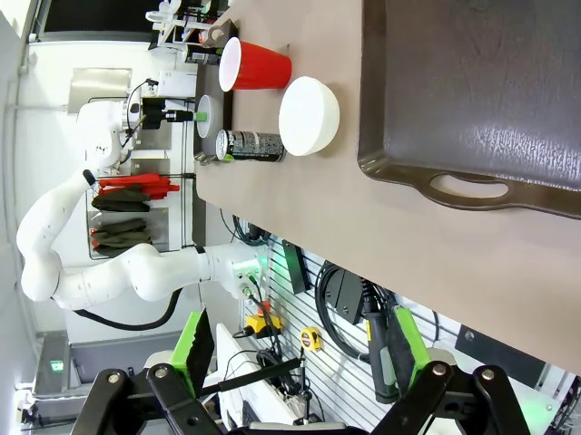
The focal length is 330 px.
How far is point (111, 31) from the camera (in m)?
3.116
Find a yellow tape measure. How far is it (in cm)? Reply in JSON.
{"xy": [310, 334], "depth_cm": 78.0}
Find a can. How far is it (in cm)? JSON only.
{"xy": [234, 145], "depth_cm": 51.9}
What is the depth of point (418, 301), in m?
0.352
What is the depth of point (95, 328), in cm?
372.5
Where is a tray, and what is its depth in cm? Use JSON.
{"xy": [470, 82], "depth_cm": 26.7}
